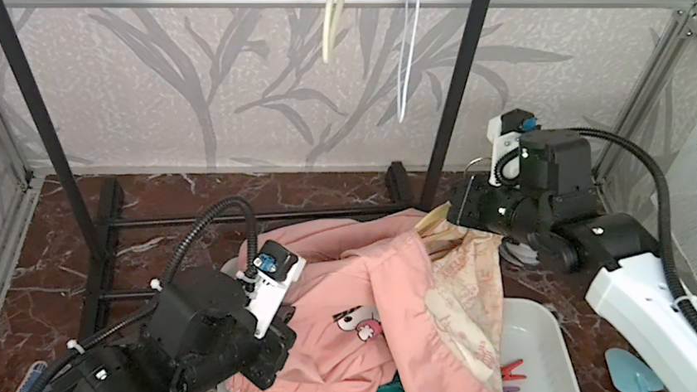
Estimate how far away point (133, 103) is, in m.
1.143
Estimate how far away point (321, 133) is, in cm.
121.1
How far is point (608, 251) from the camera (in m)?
0.549
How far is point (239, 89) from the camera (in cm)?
113.0
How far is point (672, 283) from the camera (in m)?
0.520
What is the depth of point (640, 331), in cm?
51.6
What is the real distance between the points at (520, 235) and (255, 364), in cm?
31.5
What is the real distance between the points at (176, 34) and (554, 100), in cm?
71.1
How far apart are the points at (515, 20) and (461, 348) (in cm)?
58.0
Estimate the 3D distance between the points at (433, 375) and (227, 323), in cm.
34.5
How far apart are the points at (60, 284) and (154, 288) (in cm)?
63.5
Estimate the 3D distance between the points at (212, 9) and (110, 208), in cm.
40.5
